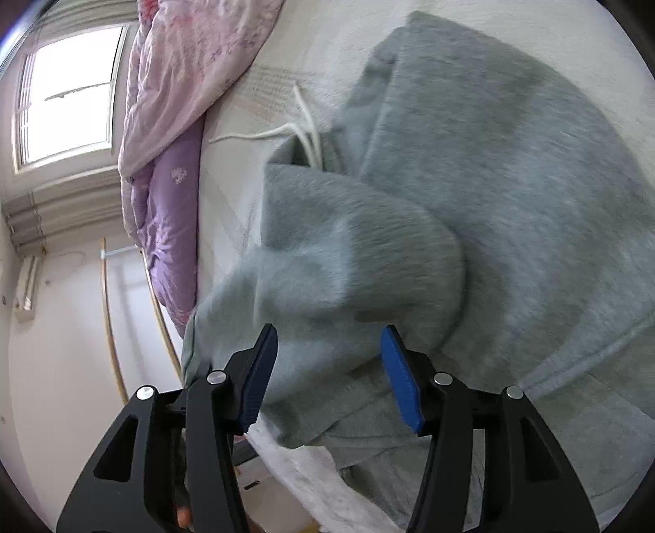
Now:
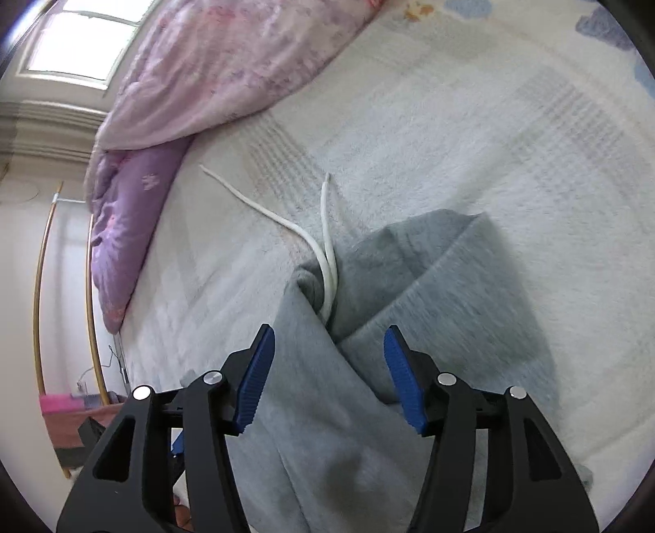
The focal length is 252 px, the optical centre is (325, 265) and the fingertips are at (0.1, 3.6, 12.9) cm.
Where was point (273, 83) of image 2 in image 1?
[246, 41]
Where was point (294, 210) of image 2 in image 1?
[297, 111]
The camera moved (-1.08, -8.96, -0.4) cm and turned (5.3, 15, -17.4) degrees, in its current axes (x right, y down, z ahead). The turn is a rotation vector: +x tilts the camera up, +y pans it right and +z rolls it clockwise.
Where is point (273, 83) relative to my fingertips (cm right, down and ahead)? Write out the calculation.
Same point in image 1: (246, 41)
Lens distortion: too large to triangulate
Depth by eye ~ 22.2 cm
Right of the camera ~ -5.8 cm
Down from the camera ~ -20.2 cm
Offset = (right, down, depth) - fingertips = (-5.8, -20.2, 22.2) - (0.1, 3.6, 12.9) = (-5.9, -23.8, 9.3) cm
Between the fingers? no
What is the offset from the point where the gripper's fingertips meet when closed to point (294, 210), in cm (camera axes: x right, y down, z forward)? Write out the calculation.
Same point in image 1: (297, 111)
Lens distortion: too large to triangulate
Depth by eye ~ 21.7 cm
Right of the camera ~ -2.8 cm
Down from the camera ~ -4.9 cm
Offset = (right, down, depth) - fingertips = (-2.8, -4.9, 21.7) - (0.1, 3.6, 12.9) = (-2.9, -8.5, 8.8) cm
Between the fingers? no
